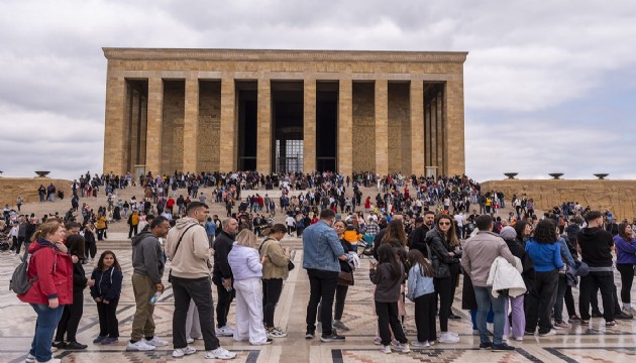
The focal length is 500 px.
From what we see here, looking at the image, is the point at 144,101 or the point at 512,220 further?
the point at 144,101

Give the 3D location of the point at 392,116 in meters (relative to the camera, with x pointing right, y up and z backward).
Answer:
(5.79, 5.08, -39.06)

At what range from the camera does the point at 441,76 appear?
35.5m

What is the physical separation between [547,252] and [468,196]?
770 inches

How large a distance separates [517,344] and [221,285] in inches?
139

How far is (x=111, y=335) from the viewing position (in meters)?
5.76

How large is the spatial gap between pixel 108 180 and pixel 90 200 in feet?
9.26

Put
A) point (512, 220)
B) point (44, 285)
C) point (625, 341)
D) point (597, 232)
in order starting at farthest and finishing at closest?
1. point (512, 220)
2. point (597, 232)
3. point (625, 341)
4. point (44, 285)

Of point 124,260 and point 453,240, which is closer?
point 453,240

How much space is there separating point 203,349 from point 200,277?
92 cm

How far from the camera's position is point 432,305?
18.4 feet

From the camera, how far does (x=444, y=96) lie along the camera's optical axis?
36.0 metres

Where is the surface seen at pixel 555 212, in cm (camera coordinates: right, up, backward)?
(1049, -136, -2208)

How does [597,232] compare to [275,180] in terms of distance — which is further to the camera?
[275,180]

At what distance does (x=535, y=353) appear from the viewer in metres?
5.30

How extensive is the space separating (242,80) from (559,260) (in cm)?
3191

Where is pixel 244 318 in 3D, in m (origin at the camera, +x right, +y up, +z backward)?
(-0.86, -1.60, -5.86)

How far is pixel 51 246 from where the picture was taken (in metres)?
4.80

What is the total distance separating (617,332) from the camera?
20.4 feet

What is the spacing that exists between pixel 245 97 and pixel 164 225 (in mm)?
35620

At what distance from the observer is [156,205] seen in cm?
2344

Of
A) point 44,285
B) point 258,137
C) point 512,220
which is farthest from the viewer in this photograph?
point 258,137

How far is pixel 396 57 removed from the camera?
35.2 meters
